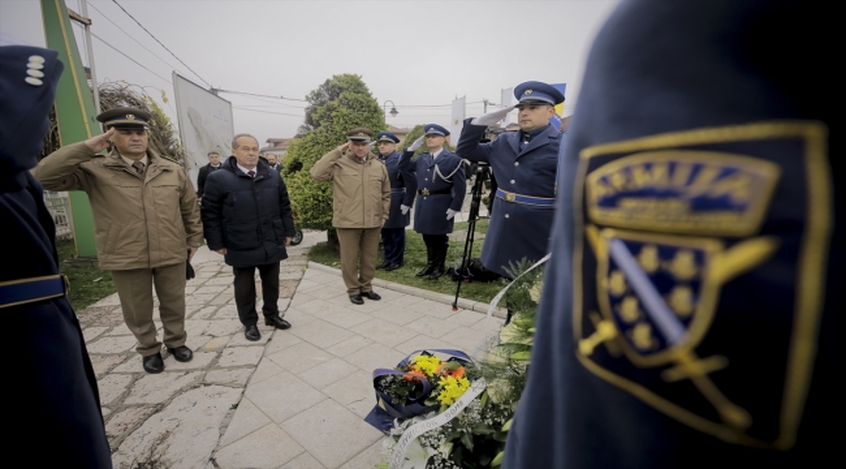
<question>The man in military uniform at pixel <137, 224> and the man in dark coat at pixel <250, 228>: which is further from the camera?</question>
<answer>The man in dark coat is the farther one.</answer>
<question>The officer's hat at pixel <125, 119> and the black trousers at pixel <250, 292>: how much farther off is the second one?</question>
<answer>The black trousers at pixel <250, 292> is 0.82 metres farther back.</answer>
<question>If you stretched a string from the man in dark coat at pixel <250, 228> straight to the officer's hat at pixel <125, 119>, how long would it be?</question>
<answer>About 1.16 metres apart.</answer>
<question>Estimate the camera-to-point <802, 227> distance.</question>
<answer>I'd say 0.87 metres.</answer>
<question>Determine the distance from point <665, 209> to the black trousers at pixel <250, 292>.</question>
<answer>Approximately 3.71 metres.</answer>
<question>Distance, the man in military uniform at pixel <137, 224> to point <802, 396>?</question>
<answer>Close to 3.62 metres.</answer>
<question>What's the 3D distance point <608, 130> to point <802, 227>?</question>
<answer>About 0.38 metres, straight-line.</answer>
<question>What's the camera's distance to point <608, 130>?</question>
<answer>0.97 metres or so.</answer>
